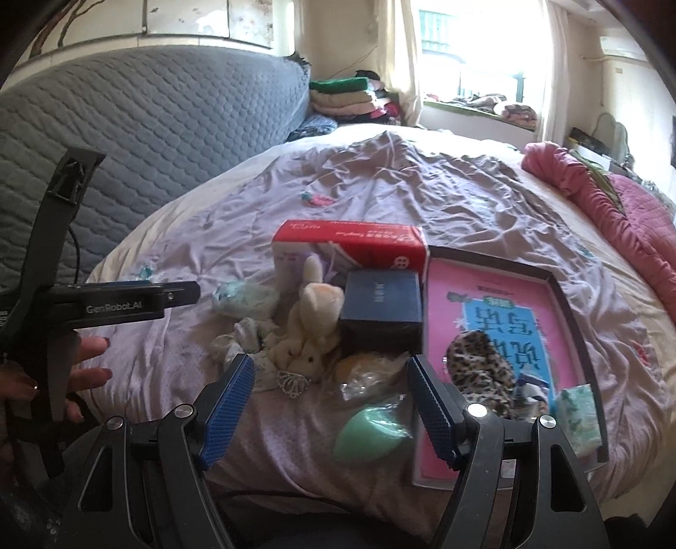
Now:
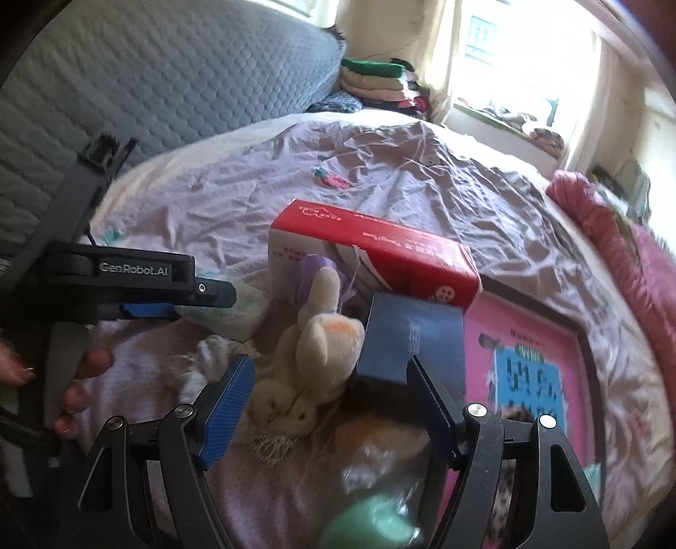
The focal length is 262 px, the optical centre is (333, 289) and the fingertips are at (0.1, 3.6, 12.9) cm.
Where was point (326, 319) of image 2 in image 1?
[313, 285]
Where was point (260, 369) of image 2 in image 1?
[279, 336]
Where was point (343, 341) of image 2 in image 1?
[326, 296]
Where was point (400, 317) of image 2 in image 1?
[369, 283]
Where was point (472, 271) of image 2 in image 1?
[419, 242]
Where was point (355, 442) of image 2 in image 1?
[348, 369]
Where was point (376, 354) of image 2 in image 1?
[352, 307]
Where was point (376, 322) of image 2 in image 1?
[351, 288]
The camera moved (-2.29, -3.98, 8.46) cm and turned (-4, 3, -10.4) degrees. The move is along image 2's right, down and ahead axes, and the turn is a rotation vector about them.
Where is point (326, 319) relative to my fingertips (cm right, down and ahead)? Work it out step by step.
Match in image 1: (313, 285)
Lens distortion: small
With the camera's turn undone = (313, 285) rotated by (4, -3, 10.4) degrees = (302, 262)
Disparity in y = 262 - 319 = -57 px
Pixels from centre = 262 - 289 = -27 px
Depth = (focal length * move down - pixels from centre * move ahead) / disparity = (262 * (-3.98) - (-27) * 8.46) / (-57) = (-1042.76 - (-228.42)) / (-57) = -814.34 / (-57) = 14.3 cm
Right of the camera = (x - centre x) * depth / focal length = (326 - 333) * 14.3 / 262 = -0.4 cm
Down from the camera = (y - centre y) * depth / focal length = (319 - 289) * 14.3 / 262 = 1.6 cm
Offset = (right, down, depth) - fingertips = (-0.4, 1.6, 14.3) - (0.1, 3.6, 12.9) = (-0.5, -2.0, 1.4) cm
Between the fingers? no
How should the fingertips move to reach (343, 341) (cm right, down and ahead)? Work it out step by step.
Match in image 1: (326, 296)
Lens distortion: small
With the camera's turn undone = (326, 296) rotated by (4, -3, 10.4) degrees = (313, 275)
Disparity in y = 275 - 341 = -66 px
Pixels from centre = 275 - 289 = -14 px
Depth = (focal length * move down - pixels from centre * move ahead) / disparity = (262 * (-3.98) - (-14) * 8.46) / (-66) = (-1042.76 - (-118.44)) / (-66) = -924.32 / (-66) = 14.0 cm
Right of the camera = (x - centre x) * depth / focal length = (343 - 333) * 14.0 / 262 = 0.5 cm
Down from the camera = (y - centre y) * depth / focal length = (341 - 289) * 14.0 / 262 = 2.8 cm
Offset = (right, down, depth) - fingertips = (0.5, 2.8, 14.0) - (0.1, 3.6, 12.9) = (0.4, -0.8, 1.1) cm
Between the fingers? maybe
